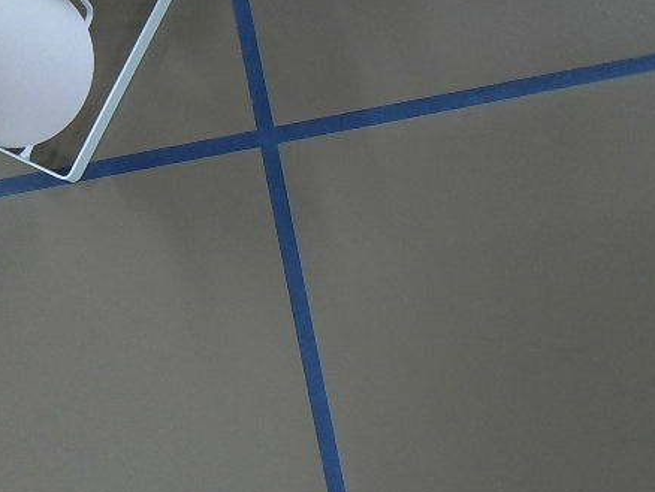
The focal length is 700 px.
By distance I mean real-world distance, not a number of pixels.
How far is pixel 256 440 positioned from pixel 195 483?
0.04 meters

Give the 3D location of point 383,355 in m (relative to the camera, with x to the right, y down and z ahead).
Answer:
(0.032, 0.062, 0.395)

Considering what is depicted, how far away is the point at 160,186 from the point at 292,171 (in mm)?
75

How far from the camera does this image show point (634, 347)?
0.39 metres

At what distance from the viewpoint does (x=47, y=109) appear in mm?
298

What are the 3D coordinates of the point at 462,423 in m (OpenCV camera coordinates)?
(0.077, 0.102, 0.394)

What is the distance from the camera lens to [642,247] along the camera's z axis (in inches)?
15.55

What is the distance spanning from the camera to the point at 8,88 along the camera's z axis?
27.4 centimetres

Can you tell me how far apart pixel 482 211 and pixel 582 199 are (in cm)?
5.8

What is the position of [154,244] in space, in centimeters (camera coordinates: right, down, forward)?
(-9.8, -0.1, 39.9)

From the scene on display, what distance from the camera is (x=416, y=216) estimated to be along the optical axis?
1.304 ft

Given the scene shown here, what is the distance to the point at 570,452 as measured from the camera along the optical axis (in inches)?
15.44

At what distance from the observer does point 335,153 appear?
0.40 m

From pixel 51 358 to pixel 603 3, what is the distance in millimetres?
376

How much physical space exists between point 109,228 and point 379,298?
0.16 meters

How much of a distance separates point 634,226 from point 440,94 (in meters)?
0.14

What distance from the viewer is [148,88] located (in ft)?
1.32

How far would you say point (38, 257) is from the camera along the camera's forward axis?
39.9 cm
